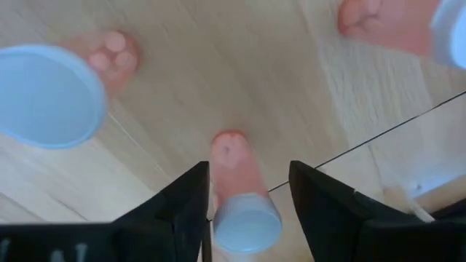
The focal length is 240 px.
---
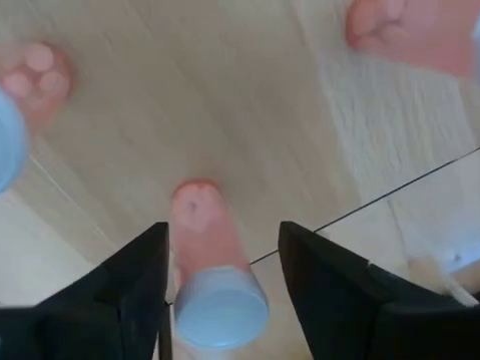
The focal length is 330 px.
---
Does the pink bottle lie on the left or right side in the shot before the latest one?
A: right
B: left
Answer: A
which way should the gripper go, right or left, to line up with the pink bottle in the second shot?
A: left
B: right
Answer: B
